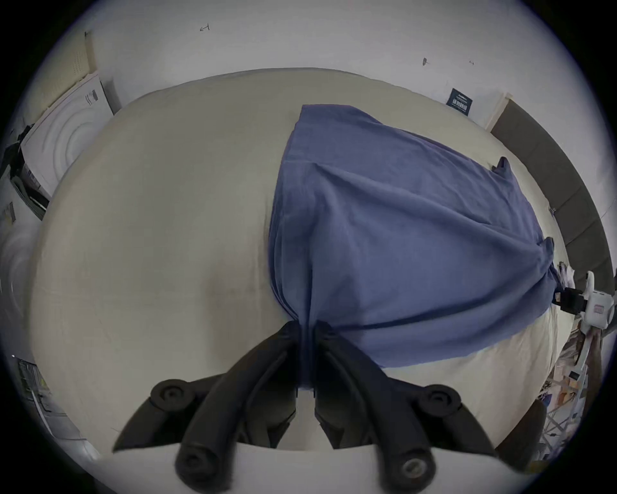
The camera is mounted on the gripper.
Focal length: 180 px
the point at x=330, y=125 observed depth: 20.8 centimetres
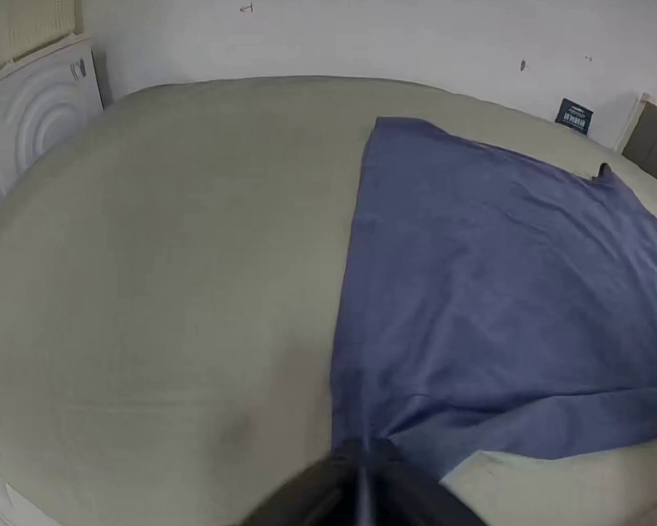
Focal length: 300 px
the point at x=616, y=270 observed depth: 23.5 centimetres
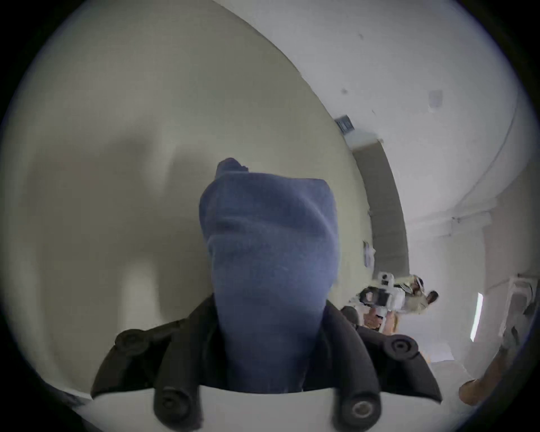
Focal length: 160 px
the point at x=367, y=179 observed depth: 112.9 centimetres
